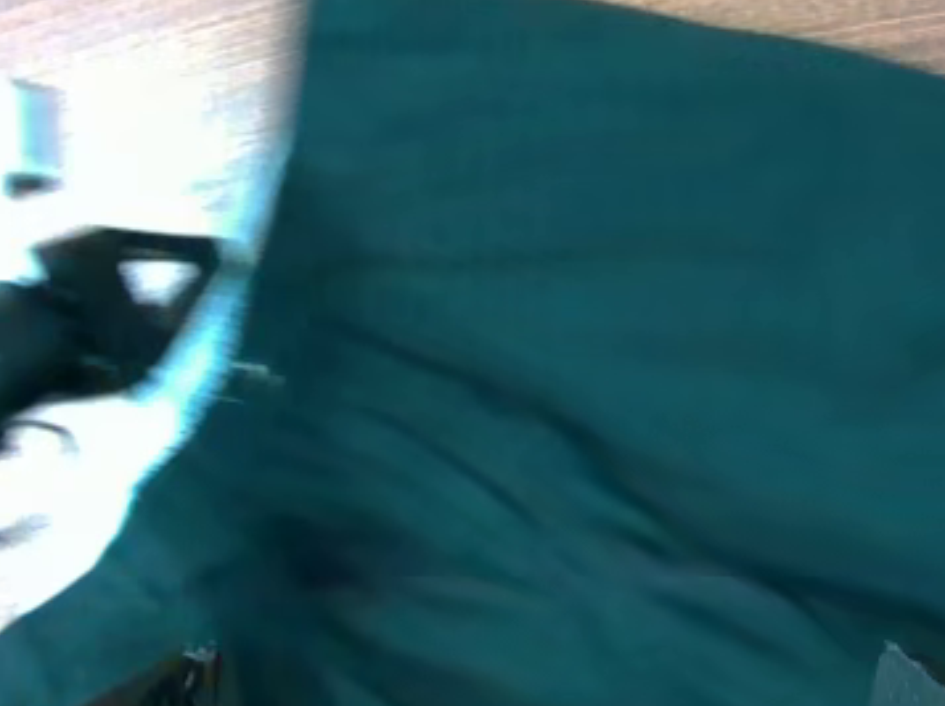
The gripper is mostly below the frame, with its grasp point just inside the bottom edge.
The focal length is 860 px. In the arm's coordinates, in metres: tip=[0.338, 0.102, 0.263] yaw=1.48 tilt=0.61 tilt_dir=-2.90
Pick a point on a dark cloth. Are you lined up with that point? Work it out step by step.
Dark cloth: at (806, 358)
Going straight down, the gripper lands at: (701, 548)
Gap right in the picture ≈ 0.045 m
Gap up in the picture ≈ 0.078 m
Picture right, in the arm's axes = (cos(yaw), sin(yaw)) = (cos(1.48), sin(1.48)) = (0.091, 0.996)
Picture up, in the arm's axes = (-sin(yaw), cos(yaw)) = (-0.996, 0.091)
Move = gap right * picture right + gap up * picture up = 0.045 * (0.091, 0.996) + 0.078 * (-0.996, 0.091) = (-0.074, 0.052) m
New position = tip + move = (0.338, 0.102) + (-0.074, 0.052) = (0.264, 0.154) m
Length of the move = sqrt((-0.074)^2 + 0.052^2) = 0.090 m
Lined up (within 0.02 m)? 0.090 >= 0.02, so no
